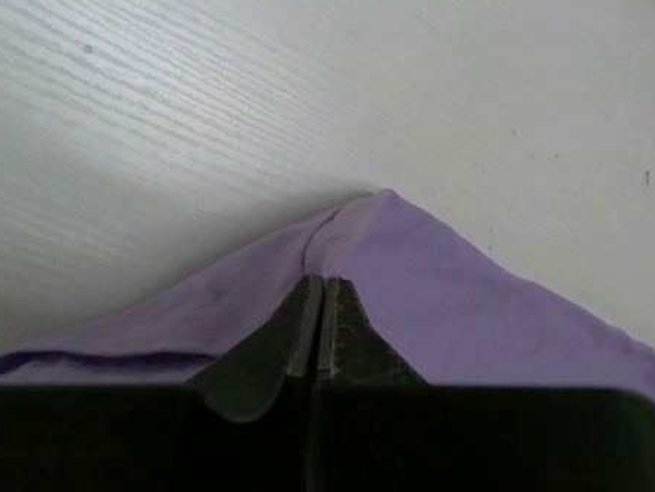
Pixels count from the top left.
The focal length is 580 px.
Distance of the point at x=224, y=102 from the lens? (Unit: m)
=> 0.218 meters
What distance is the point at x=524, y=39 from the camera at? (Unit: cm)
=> 28.8 centimeters
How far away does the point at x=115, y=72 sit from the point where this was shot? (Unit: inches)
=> 7.8 inches
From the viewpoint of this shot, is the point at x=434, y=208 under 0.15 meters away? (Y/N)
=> N
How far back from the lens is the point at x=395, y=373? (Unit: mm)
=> 85 millimeters
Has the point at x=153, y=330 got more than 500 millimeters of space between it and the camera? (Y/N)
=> N
